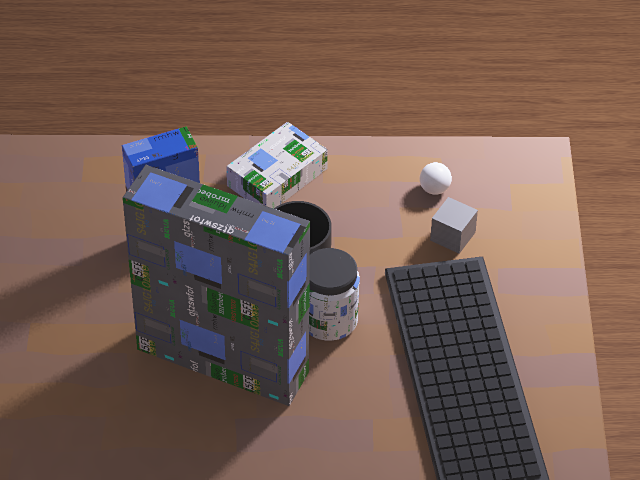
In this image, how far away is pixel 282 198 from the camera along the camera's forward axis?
2.63 metres

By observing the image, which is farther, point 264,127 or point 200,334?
point 264,127

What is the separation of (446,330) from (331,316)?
0.15m

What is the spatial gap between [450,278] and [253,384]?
0.995 feet

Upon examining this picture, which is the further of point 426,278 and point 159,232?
point 426,278

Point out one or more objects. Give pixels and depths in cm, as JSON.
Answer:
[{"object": "keyboard", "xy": [464, 372], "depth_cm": 243.4}, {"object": "cube", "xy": [453, 225], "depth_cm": 255.4}]

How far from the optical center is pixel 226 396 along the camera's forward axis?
2.42 meters

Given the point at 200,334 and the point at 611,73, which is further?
the point at 611,73

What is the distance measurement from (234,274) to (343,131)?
4.359 feet

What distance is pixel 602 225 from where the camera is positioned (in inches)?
134.83

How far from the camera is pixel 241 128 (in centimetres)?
357.2

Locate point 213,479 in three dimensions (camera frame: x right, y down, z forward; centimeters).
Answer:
(-12.7, 28.5, 234.2)

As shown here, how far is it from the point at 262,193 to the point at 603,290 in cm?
92.8

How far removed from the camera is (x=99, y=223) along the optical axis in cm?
261.0

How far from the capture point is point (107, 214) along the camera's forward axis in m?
2.62

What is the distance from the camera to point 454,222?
8.390ft

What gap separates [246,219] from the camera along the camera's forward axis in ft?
7.33

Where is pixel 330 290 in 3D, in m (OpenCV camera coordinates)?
(0.013, 0.062, 2.406)
